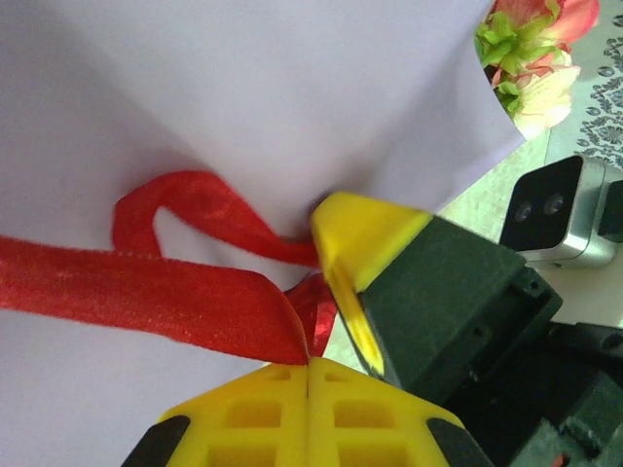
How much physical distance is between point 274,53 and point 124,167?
79 millimetres

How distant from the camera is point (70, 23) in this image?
0.117 meters

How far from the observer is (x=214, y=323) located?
3.70 inches

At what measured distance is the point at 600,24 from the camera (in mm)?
361

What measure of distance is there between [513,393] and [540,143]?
0.495 metres

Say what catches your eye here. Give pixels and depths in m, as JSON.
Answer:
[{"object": "ribbon", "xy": [146, 292], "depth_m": 0.095}]

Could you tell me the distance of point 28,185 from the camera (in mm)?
131

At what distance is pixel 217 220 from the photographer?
0.167 meters

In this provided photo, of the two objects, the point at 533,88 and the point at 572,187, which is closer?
the point at 572,187

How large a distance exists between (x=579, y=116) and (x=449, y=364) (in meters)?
0.483

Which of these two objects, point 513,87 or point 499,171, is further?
point 499,171

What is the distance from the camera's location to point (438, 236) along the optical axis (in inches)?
4.87

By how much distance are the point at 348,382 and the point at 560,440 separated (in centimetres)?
6.5

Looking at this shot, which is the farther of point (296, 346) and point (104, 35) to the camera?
point (104, 35)

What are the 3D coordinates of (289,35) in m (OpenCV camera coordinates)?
(-0.007, -0.088, 0.166)

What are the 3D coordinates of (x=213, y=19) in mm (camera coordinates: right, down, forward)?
(-35, -82, 144)

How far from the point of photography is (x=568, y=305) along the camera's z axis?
0.500 ft

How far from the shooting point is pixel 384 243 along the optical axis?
125 millimetres
